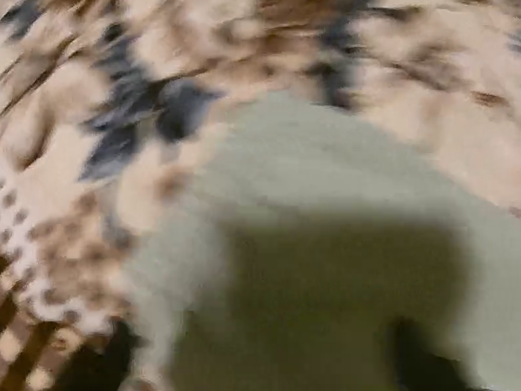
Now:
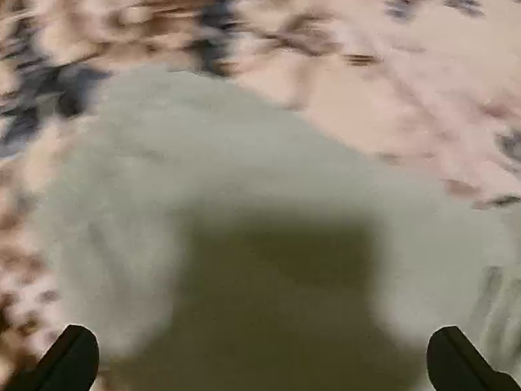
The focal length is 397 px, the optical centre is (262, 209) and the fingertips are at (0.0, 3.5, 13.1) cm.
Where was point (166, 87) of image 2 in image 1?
[297, 126]
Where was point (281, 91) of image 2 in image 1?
[411, 131]
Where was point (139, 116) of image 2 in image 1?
[272, 163]
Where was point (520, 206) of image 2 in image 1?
out of view
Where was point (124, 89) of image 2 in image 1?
[251, 128]
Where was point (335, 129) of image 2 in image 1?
[466, 178]
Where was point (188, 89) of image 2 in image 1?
[322, 131]
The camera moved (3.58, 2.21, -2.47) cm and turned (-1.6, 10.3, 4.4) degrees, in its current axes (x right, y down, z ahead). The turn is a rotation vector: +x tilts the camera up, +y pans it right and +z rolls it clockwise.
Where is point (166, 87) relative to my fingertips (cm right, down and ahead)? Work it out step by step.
In image 1: (297, 126)
Lens distortion: too large to triangulate
Depth by eye ~ 27.2 cm
Right of the camera ~ -6.9 cm
Down from the camera ~ -8.8 cm
From the fingertips = (right, down, depth) - fingertips = (-6.9, -8.8, 27.2) - (0.0, 3.5, 13.1) = (-6.9, -12.3, 14.1) cm
Between the fingers? no
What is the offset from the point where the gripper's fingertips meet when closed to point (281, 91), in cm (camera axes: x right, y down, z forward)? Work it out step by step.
In image 1: (411, 131)
Lens distortion: too large to triangulate
Depth by eye ~ 29.1 cm
Right of the camera ~ 1.5 cm
Down from the camera ~ -8.9 cm
From the fingertips = (right, down, depth) - fingertips = (1.5, -8.9, 29.1) - (0.0, 3.5, 13.1) = (1.5, -12.4, 16.0) cm
Between the fingers? no
